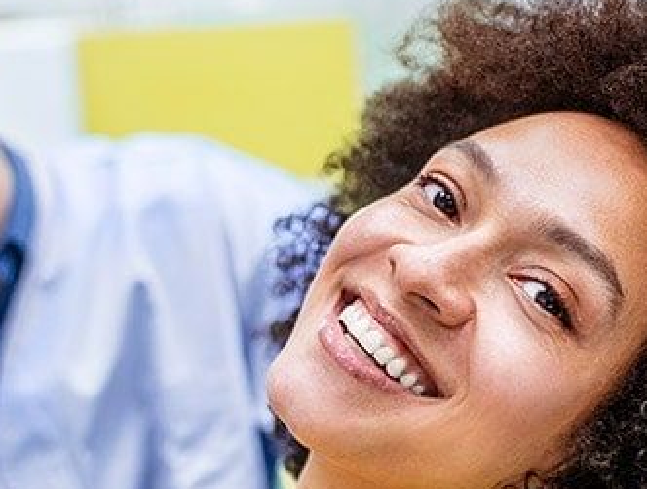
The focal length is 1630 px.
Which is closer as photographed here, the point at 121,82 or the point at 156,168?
the point at 156,168

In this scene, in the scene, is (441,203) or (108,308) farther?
(108,308)

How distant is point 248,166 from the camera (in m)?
1.72

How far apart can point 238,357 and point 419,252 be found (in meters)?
0.59

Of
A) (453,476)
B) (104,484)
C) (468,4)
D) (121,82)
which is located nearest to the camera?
(453,476)

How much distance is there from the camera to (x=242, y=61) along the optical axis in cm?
287

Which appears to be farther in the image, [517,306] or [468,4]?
[468,4]

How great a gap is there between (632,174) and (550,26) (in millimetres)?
192

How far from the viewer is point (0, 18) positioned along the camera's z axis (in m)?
2.99

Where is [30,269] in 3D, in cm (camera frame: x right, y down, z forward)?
(-28, 2, 157)

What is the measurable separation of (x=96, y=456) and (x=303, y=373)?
0.57 m

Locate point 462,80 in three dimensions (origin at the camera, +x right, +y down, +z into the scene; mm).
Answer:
(108, -127, 1270)

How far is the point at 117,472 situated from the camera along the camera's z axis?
5.06 ft

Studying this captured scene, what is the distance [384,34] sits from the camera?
3127mm

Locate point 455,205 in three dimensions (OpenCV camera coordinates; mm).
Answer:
(88, -26, 1099)

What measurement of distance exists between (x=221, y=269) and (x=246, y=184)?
0.37 ft

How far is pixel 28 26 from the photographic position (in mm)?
2930

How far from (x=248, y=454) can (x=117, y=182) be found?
0.31m

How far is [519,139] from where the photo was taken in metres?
1.10

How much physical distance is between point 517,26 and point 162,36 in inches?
64.9

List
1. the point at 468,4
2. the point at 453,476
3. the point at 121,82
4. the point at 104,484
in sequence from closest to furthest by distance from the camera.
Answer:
the point at 453,476, the point at 468,4, the point at 104,484, the point at 121,82

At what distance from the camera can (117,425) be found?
5.13ft

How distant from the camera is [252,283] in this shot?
63.5 inches
